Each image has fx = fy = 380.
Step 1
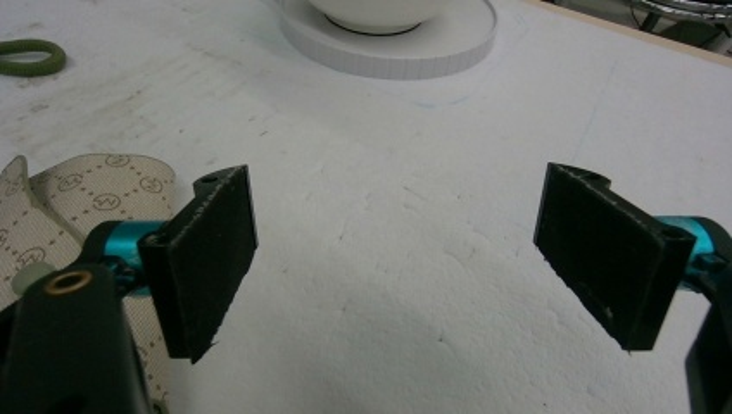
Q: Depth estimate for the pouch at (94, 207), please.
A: 0.132 metres.
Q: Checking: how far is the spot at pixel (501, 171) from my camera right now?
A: 0.196 metres.
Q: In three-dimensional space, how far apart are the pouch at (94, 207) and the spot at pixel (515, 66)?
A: 0.264 metres.
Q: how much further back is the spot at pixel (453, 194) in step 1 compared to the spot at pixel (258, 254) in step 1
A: 0.028 metres.
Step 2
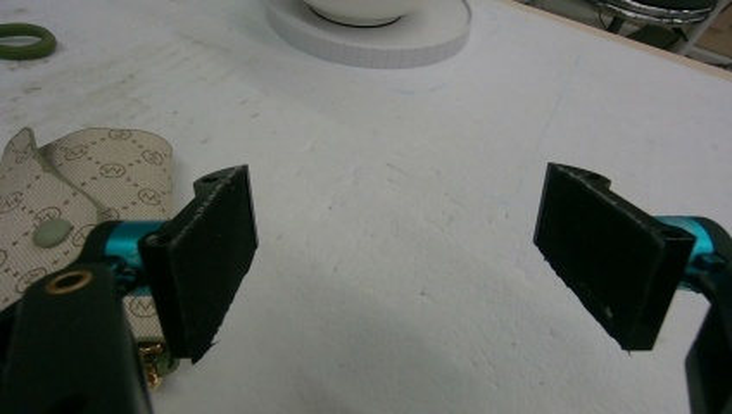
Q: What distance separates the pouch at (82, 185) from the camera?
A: 0.137 metres.
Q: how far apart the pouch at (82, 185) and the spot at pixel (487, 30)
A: 0.314 metres.
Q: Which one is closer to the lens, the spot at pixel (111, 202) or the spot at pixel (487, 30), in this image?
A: The spot at pixel (111, 202).
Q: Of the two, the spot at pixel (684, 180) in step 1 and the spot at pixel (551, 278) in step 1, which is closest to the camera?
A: The spot at pixel (551, 278) in step 1.
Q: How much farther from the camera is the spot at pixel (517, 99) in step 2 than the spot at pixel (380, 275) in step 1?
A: 0.103 metres.
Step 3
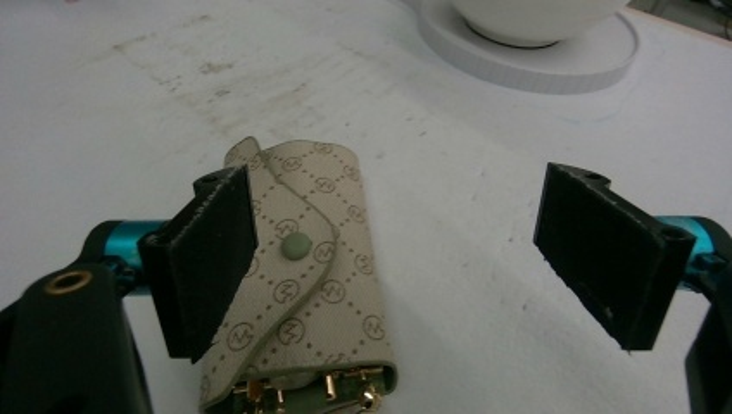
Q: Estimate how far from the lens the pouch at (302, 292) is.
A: 0.117 metres.
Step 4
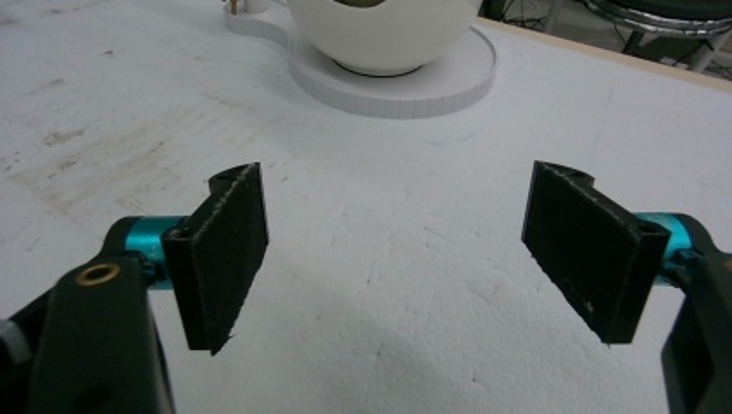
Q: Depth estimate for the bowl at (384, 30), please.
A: 0.220 metres.
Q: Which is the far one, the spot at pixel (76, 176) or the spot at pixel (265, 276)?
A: The spot at pixel (76, 176).
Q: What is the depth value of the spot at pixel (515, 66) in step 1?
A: 0.267 metres.
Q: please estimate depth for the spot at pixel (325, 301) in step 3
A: 0.121 metres.
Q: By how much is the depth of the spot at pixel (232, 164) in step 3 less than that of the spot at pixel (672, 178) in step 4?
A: 0.066 metres.
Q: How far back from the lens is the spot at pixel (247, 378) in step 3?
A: 0.108 metres.
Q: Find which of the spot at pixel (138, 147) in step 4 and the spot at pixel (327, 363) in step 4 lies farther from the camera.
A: The spot at pixel (138, 147) in step 4.
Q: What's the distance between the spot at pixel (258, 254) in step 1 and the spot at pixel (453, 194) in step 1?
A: 0.095 metres.
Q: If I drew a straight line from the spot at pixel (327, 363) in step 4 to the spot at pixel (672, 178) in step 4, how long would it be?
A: 0.230 metres.
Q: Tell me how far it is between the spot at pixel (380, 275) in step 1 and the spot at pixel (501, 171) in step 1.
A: 0.091 metres.
